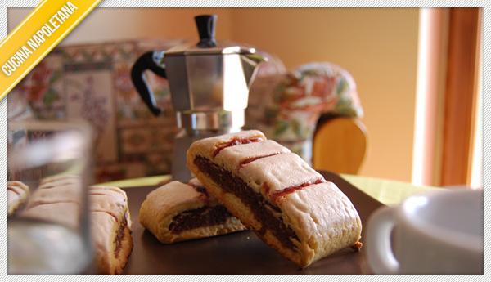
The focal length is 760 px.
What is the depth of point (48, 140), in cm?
37.1
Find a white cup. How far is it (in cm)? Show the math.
Location: (429, 235)
Edge pixels: (366, 247), (483, 224)
Span in the image = sqrt((483 - 366)^2 + (247 - 224)^2) = 119 px
Real span ≈ 5.8 cm
Depth = focal length * real span / span in the image = 760 * 5.8 / 119 = 37.0 cm
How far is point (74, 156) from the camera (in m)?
0.360
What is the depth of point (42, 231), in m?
0.339
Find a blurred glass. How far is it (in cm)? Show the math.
Location: (48, 198)
Edge pixels: (48, 123), (48, 273)
Span in the image = 273 - 123 = 150 px
Real span ≈ 7.0 cm
Depth = focal length * real span / span in the image = 760 * 7.0 / 150 = 35.5 cm
